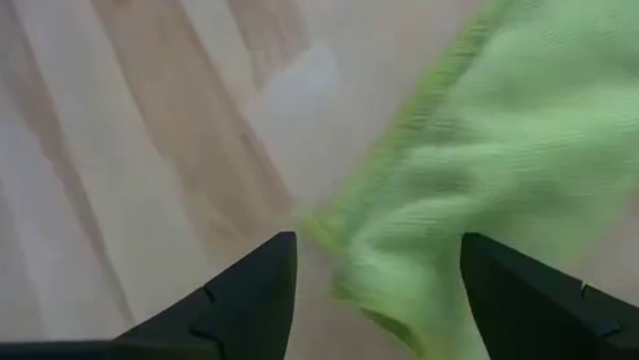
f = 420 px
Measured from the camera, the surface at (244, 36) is 7.4 in away.
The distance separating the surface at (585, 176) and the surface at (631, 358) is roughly 3.0 in.
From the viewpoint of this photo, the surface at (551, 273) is 3.1 in away.
